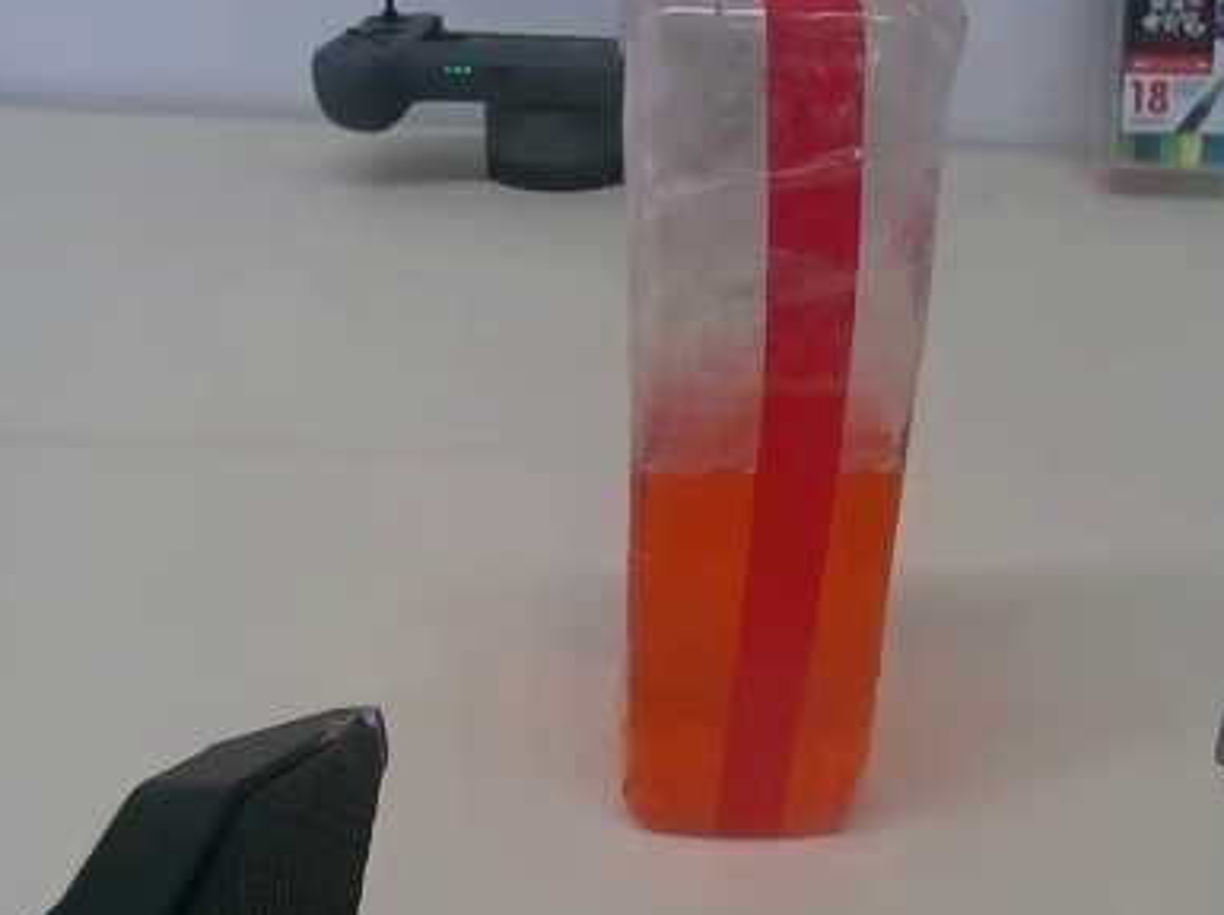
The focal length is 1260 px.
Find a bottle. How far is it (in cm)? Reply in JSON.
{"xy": [790, 14], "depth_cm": 15.9}
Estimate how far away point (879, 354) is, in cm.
17.8
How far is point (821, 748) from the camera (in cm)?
20.9
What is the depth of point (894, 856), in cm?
21.0
